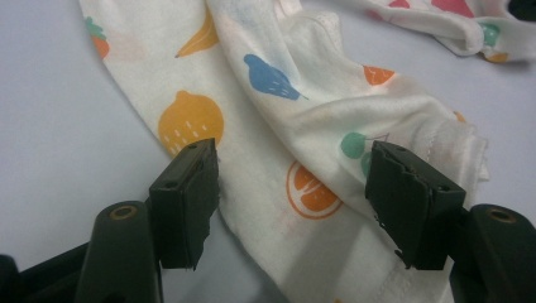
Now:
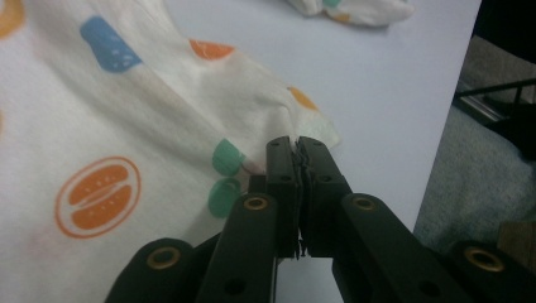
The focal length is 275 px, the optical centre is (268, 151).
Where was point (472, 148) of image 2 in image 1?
out of view
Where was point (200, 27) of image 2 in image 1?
[358, 58]
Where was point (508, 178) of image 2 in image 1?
out of view
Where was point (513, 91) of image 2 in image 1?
out of view
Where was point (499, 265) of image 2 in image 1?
on the gripper
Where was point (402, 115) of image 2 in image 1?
out of view
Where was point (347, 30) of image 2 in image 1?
[500, 74]
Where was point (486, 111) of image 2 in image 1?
out of view
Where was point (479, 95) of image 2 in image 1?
out of view
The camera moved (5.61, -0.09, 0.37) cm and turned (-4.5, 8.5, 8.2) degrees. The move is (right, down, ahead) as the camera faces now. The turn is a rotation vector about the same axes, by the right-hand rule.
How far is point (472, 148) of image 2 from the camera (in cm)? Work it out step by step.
In image 1: out of view, so can't triangulate
Depth by eye ≈ 22.6 cm
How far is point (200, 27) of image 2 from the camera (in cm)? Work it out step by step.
In image 1: (358, 58)
Lens distortion: small
Without the rotation = (358, 58) rotated by (4.5, -8.5, -8.2) degrees = (301, 28)
Shift in x = 301 - 200 = 101 px
Pixels from centre = 301 - 268 = 33 px
Depth = (focal length × move right - pixels from centre × move ahead) / shift = (275 × 5.61 - 33 × 0.37) / 101 = (1542.75 - 12.21) / 101 = 1530.54 / 101 = 15.2 cm
